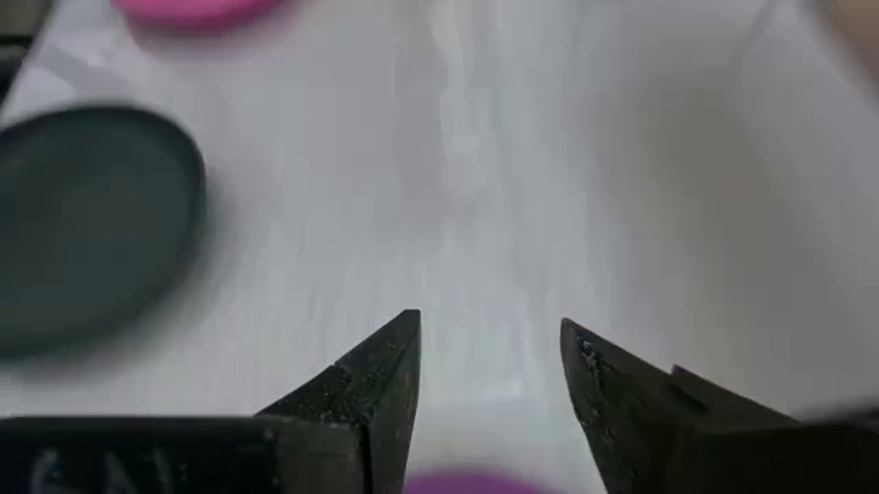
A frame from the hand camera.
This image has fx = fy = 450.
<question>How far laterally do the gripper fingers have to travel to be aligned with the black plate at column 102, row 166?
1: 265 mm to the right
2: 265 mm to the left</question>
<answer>2: 265 mm to the left</answer>
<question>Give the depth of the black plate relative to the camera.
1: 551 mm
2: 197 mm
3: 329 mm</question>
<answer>3: 329 mm</answer>
